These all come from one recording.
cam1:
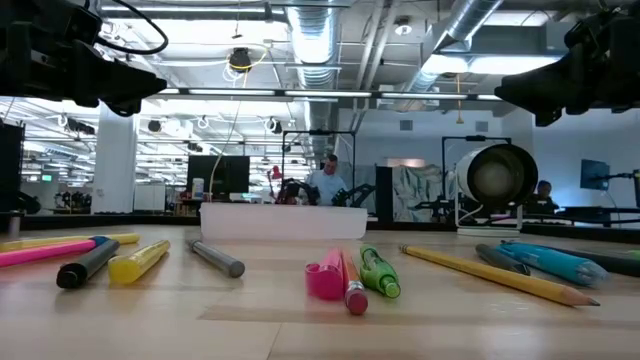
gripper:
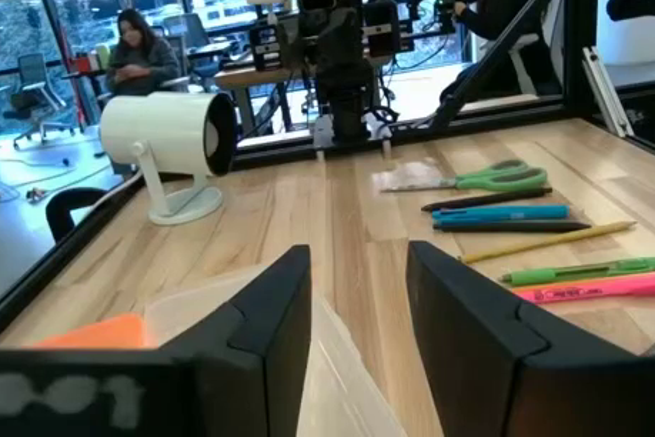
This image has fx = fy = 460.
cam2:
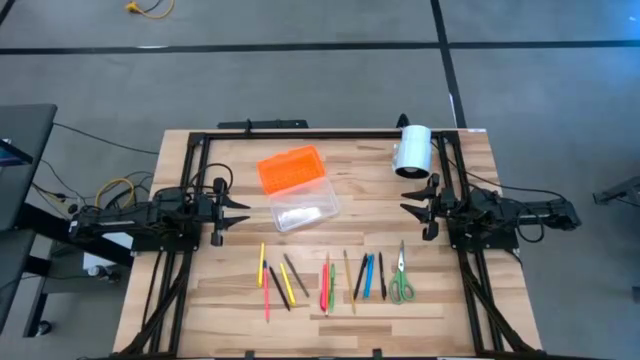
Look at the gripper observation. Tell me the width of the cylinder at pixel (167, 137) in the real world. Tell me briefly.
Around 15.4 cm across.
